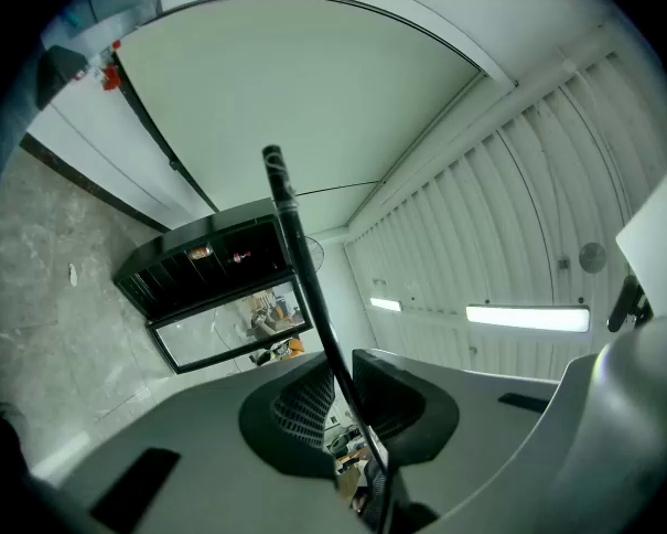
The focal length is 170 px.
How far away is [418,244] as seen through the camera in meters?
2.262

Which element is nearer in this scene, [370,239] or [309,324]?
[309,324]

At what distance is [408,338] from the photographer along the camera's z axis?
10.511ft

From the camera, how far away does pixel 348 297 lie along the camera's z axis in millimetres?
4513

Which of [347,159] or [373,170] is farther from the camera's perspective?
[373,170]

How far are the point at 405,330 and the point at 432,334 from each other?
0.834 m

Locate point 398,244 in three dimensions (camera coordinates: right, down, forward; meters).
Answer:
(1.104, -0.389, 2.692)

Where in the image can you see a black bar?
(301, 277)

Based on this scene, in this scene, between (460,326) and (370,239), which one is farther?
(370,239)

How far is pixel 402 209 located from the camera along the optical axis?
232.0 cm

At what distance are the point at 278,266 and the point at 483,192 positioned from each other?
6.202ft

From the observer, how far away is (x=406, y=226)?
7.811 ft

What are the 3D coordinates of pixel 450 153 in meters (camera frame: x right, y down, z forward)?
(1.101, -1.094, 1.201)

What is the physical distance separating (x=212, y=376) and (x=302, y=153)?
2.116 m

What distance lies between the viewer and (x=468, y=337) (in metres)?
1.770

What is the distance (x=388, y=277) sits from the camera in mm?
3310

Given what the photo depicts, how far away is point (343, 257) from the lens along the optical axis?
457.4 cm

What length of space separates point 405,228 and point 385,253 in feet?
2.687
